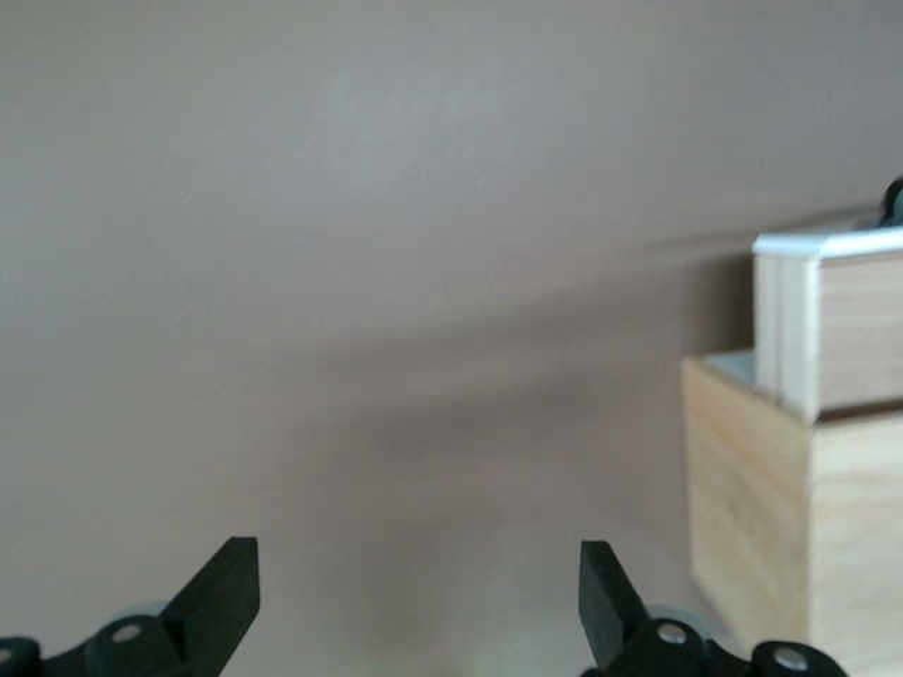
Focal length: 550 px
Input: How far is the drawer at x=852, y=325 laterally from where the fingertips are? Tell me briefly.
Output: Just about 29.9 cm to the right.
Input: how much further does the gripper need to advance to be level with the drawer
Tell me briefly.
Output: Approximately 23.6 cm.
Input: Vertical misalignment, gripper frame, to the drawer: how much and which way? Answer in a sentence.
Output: That's 5.6 cm up, gripper frame.
